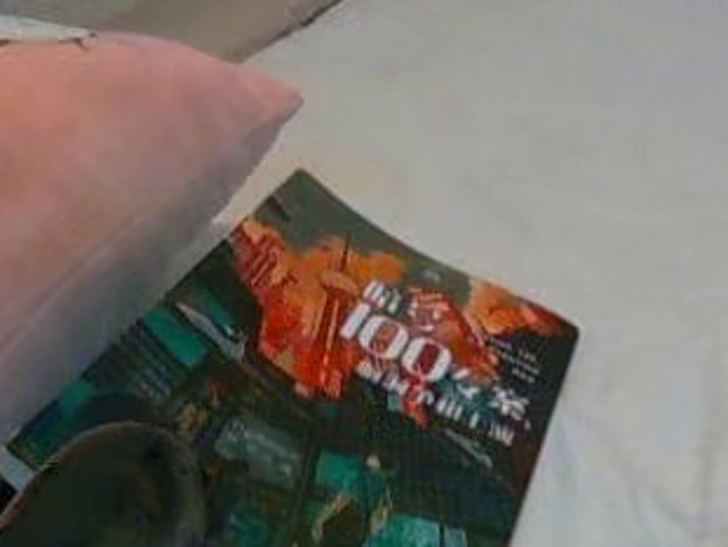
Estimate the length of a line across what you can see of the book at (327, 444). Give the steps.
Real span ≈ 14.4 cm
Edge pixels: (127, 332), (506, 545)
Span in pixels = √((506 - 127)² + (545 - 332)²) = 435 px
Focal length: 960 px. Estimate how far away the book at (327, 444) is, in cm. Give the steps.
Depth = focal length · real span / span in pixels = 960 · 14.4 / 435 = 31.8 cm
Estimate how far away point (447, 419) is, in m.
0.355
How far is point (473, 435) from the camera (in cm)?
35.4
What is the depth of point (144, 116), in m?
0.382
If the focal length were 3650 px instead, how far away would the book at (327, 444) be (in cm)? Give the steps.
Depth = focal length · real span / span in pixels = 3650 · 14.4 / 435 = 120.8 cm
